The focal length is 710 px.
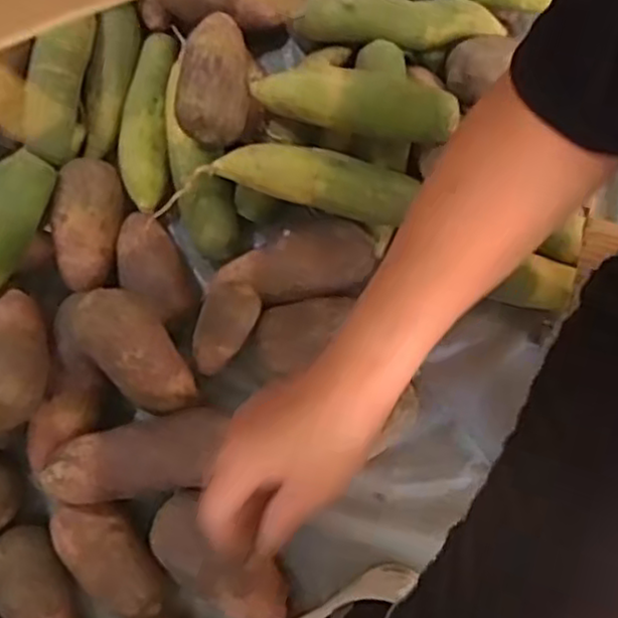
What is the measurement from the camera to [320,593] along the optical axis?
696 millimetres

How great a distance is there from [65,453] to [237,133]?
1.128 ft

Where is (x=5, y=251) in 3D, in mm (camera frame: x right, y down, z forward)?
(-297, -57, 721)

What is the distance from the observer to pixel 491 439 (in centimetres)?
70.2

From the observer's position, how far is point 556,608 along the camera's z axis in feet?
1.045

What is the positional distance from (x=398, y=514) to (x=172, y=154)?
443 mm

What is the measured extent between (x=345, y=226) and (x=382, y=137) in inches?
3.72

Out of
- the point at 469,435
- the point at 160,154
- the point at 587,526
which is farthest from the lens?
the point at 160,154

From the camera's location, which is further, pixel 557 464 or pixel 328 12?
pixel 328 12

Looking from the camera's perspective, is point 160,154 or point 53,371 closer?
point 53,371

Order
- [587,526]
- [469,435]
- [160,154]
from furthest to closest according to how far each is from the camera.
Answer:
[160,154]
[469,435]
[587,526]

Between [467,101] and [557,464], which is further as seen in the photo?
[467,101]

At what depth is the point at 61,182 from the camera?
2.508ft

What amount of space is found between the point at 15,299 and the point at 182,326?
0.163 metres

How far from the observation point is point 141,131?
77.7 cm

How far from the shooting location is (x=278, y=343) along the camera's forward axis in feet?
2.232

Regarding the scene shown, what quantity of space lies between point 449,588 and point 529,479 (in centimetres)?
7.0

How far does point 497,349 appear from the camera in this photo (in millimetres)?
725

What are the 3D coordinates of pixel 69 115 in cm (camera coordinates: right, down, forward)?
(-26.3, -21.5, 80.3)

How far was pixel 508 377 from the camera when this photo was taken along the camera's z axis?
716mm

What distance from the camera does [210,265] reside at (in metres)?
0.790

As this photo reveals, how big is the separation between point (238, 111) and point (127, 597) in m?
0.468

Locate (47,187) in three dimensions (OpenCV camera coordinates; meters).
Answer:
(-0.263, -0.123, 0.738)
